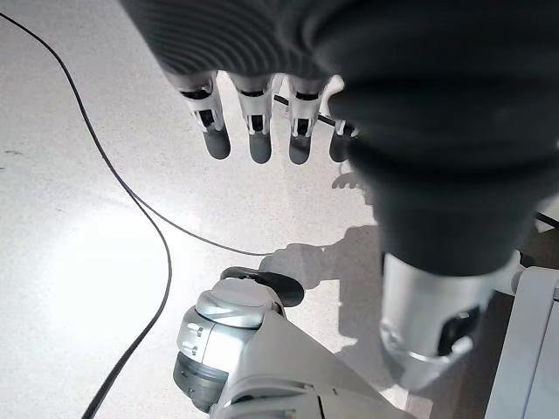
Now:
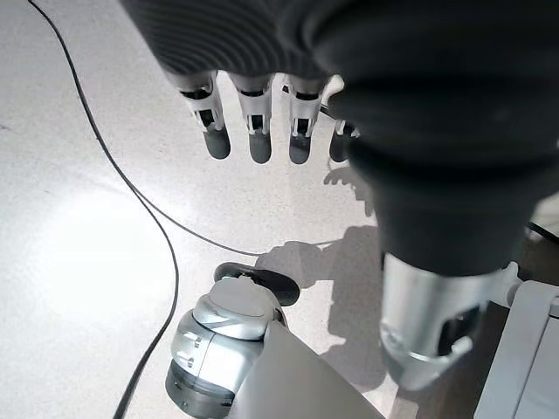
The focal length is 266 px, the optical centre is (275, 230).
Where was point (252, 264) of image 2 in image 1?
[256, 268]
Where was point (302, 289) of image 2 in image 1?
[307, 289]
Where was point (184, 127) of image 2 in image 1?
[183, 140]
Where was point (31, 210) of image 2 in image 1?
[44, 228]
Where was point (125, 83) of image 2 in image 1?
[126, 104]
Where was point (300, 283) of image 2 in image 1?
[304, 283]
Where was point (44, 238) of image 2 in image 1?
[58, 254]
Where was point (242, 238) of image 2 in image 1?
[244, 243]
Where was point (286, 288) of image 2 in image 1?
[291, 289]
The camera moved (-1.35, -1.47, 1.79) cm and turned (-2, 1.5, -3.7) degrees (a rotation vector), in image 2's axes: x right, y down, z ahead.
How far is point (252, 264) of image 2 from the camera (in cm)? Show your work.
Match in image 1: (256, 268)
Lens distortion: small
Corrected for the turn = (256, 268) rotated by (2, -1.5, 3.7) degrees = (247, 257)
Parallax in y = 257 − 264 = -7 px, too small to triangulate
Depth ≈ 58.3 cm
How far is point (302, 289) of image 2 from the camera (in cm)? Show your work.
Match in image 1: (307, 289)
Lens distortion: small
Corrected for the turn = (307, 289) rotated by (2, -1.5, 3.7) degrees = (296, 281)
Parallax in y = 281 − 289 = -8 px, too small to triangulate
Depth ≈ 60.4 cm
